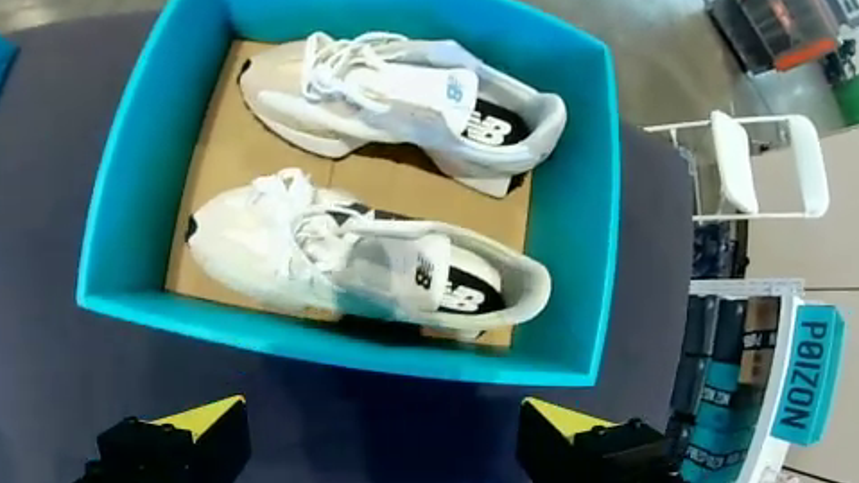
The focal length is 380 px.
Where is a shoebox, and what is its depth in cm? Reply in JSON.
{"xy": [183, 144], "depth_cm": 30.5}
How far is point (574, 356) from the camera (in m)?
0.27
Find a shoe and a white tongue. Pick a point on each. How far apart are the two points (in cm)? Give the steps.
Shoe: at (330, 96), depth ~ 27.2 cm
White tongue: at (393, 270), depth ~ 25.5 cm
Gap across the image ~ 14.4 cm
Depth gap = 27.2 - 25.5 = 1.7 cm
Straight-line distance = sqrt(gap across the image**2 + depth gap**2) = sqrt(14.4**2 + 1.7**2) = 14.5 cm
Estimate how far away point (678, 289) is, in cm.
43.2
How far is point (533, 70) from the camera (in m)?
0.32
